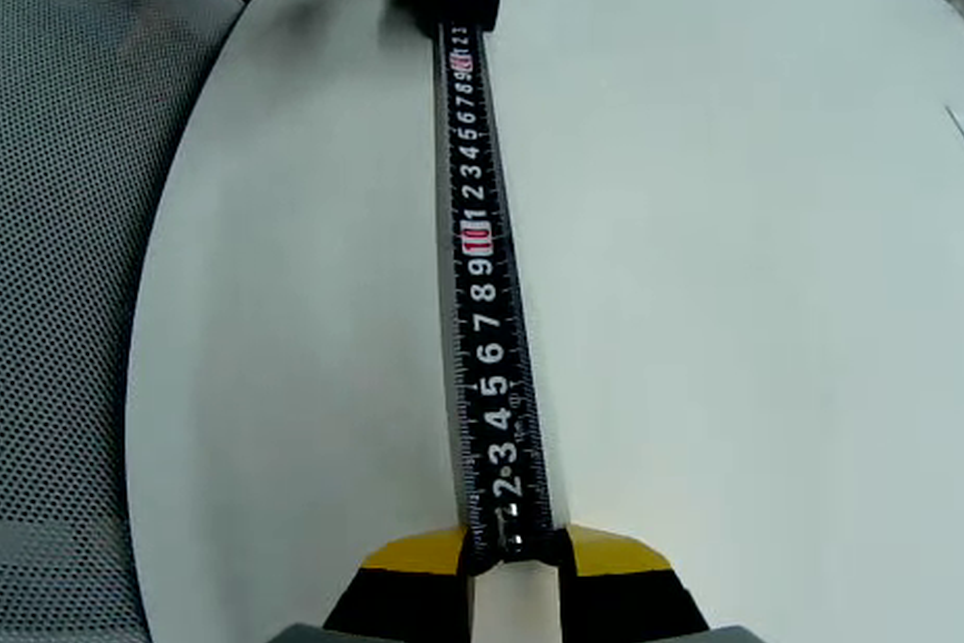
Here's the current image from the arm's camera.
how wide would u say the tape measure at (502, 471) is
Answer:
~2.2 centimetres.
How far from the camera would you say the tape measure at (502, 471) is?
Answer:
~11.3 centimetres.
